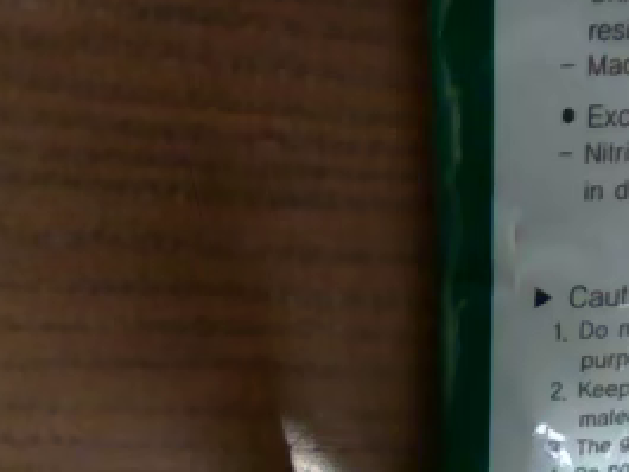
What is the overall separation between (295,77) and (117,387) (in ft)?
0.129

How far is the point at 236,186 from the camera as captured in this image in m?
0.082

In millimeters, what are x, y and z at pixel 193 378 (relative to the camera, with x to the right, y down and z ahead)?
(-14, 16, 87)

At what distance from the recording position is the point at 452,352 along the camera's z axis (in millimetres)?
87

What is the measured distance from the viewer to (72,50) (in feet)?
0.251

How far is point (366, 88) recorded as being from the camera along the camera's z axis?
0.265ft

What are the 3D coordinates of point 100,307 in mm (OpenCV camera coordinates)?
(-23, 8, 84)

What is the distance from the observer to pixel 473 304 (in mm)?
84

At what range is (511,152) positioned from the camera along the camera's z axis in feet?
0.260

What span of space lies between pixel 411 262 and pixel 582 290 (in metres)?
0.019

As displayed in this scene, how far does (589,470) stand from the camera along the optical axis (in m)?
0.088

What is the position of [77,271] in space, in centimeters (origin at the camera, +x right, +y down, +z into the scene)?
(-2.5, 0.4, 8.2)

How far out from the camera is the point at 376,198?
8.4 centimetres

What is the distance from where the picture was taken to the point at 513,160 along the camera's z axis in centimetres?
8.0

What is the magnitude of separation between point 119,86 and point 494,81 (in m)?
0.037

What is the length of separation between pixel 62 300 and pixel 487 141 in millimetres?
48

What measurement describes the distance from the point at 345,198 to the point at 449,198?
0.011 metres
